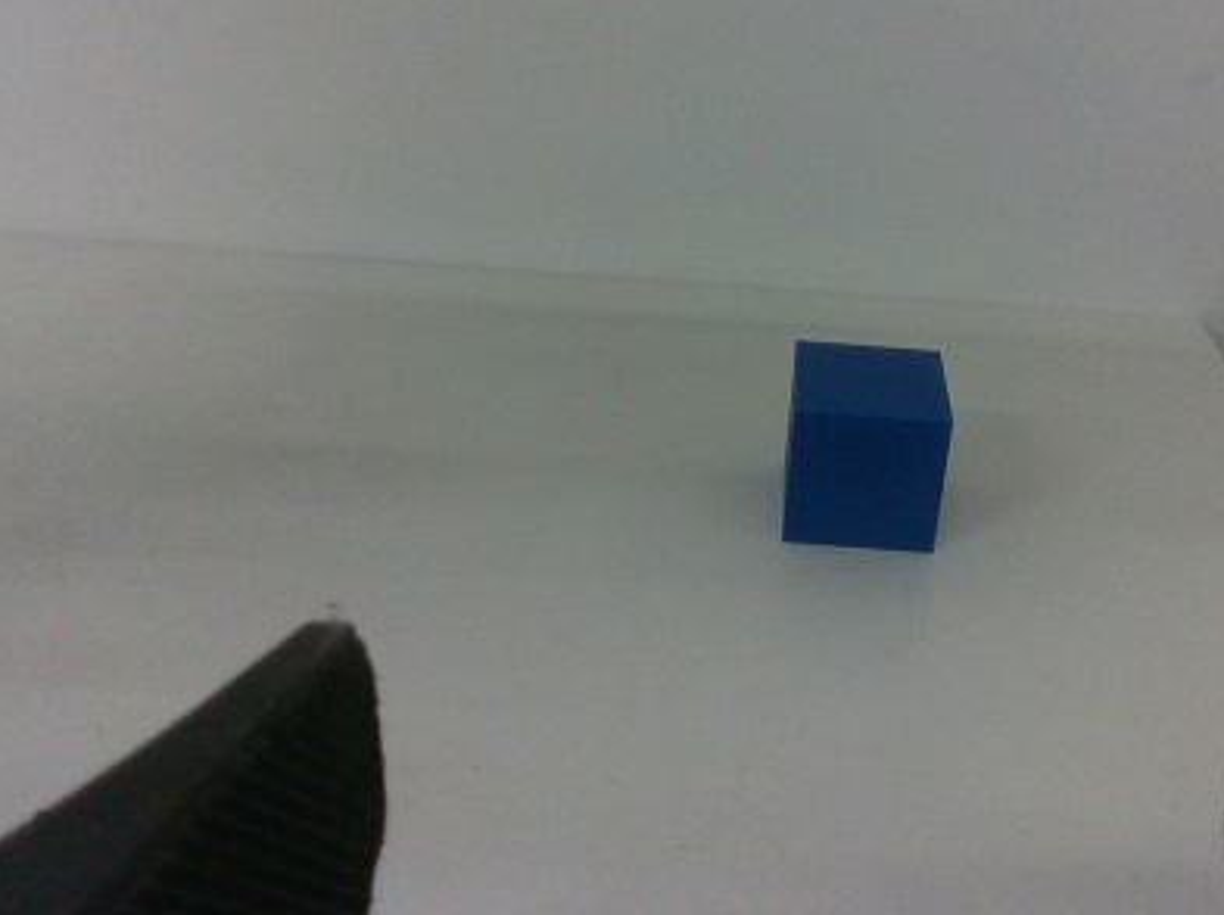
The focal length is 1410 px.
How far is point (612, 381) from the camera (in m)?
0.561
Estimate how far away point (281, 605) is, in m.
0.417
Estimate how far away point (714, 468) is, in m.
0.511
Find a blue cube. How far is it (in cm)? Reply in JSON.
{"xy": [867, 446], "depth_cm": 44.2}
